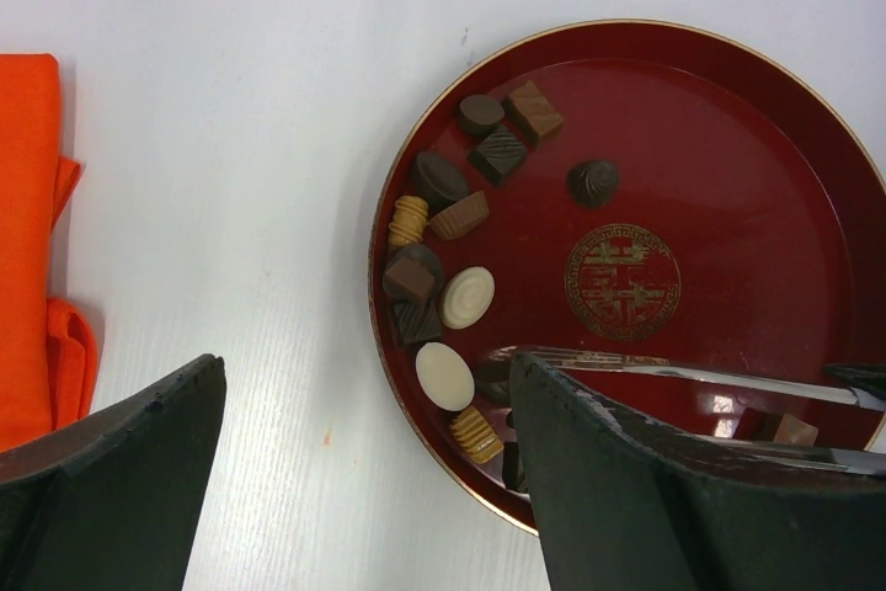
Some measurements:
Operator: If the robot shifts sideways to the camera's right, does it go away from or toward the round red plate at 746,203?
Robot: Toward.
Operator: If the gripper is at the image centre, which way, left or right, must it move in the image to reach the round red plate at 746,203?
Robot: Right.
